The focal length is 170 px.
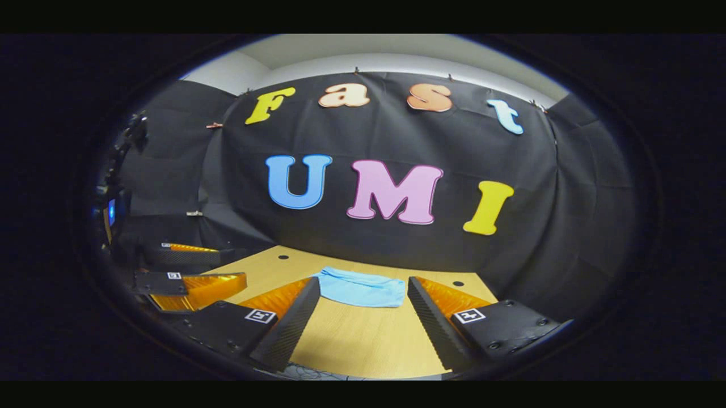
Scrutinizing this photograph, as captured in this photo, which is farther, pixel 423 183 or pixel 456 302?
pixel 423 183

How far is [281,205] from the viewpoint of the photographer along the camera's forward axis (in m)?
0.78

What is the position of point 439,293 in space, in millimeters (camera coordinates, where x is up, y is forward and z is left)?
(-65, 107, -57)

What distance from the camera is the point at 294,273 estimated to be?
0.65 metres

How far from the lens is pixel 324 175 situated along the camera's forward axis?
708 millimetres

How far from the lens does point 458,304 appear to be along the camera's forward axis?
0.279 feet

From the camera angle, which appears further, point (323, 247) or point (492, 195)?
point (323, 247)

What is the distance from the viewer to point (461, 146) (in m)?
0.56

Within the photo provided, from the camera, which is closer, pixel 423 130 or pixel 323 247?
pixel 423 130

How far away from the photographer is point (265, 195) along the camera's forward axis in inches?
29.10

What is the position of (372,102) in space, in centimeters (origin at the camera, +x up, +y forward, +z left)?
(55.4, 55.7, -3.8)

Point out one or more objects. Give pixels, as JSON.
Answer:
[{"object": "shirt", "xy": [361, 288]}]

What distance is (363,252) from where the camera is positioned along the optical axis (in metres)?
0.82

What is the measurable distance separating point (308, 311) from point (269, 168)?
0.80 meters

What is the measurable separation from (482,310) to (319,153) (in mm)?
761

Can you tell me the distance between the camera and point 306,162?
0.69 m

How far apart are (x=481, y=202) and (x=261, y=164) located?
1.05m

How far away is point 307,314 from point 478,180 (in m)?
0.78
